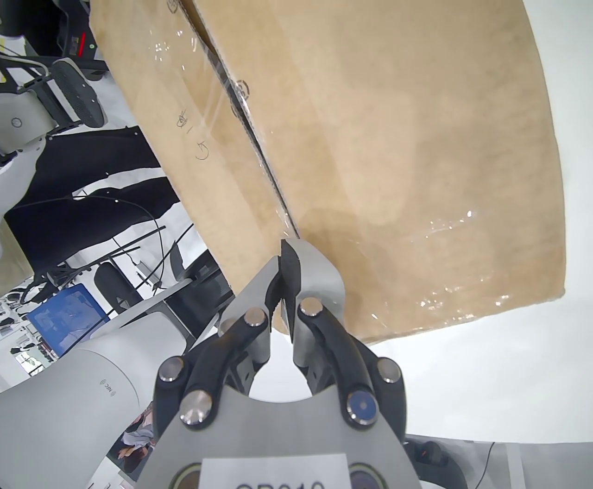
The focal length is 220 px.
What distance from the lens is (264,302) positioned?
0.316 feet

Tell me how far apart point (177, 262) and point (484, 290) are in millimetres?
1008

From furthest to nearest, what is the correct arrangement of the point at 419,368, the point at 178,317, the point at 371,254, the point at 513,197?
the point at 178,317 → the point at 419,368 → the point at 371,254 → the point at 513,197

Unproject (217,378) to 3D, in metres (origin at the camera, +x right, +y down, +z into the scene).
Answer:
(-0.020, 0.038, 0.064)

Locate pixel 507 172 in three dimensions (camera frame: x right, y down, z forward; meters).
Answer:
(0.100, -0.033, 0.092)

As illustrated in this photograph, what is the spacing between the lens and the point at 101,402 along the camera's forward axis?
381 millimetres

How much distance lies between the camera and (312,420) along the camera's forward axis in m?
0.055

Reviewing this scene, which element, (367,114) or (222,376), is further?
(367,114)

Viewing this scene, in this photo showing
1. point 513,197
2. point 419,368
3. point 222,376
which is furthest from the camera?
point 419,368

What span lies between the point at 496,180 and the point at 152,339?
2.100 feet

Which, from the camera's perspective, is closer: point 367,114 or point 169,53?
point 367,114

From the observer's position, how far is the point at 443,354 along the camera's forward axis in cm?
33.3

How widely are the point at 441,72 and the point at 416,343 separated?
372mm

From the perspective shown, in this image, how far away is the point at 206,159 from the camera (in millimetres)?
159

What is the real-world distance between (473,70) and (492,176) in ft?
0.165

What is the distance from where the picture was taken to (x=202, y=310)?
2.704ft

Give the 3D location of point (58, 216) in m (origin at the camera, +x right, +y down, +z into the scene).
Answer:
(-0.609, -0.076, 0.564)

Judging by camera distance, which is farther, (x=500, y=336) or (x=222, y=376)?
(x=500, y=336)

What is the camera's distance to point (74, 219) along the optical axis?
1.955 ft

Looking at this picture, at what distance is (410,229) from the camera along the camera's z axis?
124 mm

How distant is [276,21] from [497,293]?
0.190 metres

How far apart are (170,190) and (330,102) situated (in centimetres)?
95.7

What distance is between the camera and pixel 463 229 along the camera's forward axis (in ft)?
0.372
